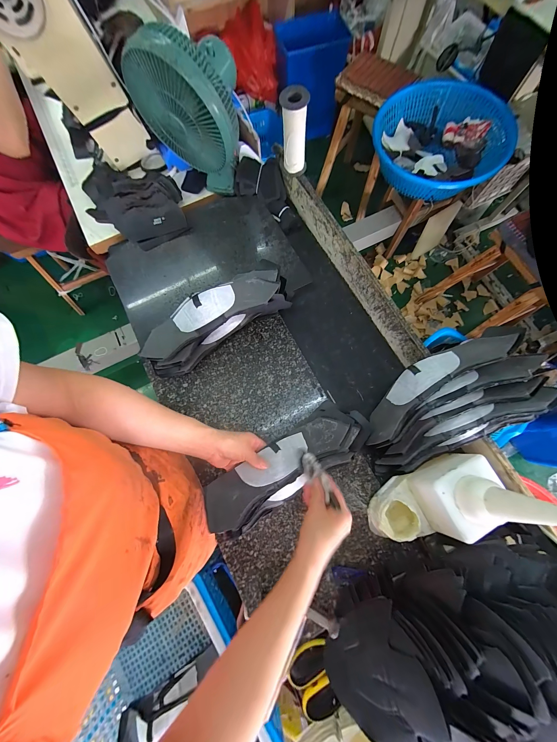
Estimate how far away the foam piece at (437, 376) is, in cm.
49.3
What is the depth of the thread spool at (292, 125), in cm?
55.5
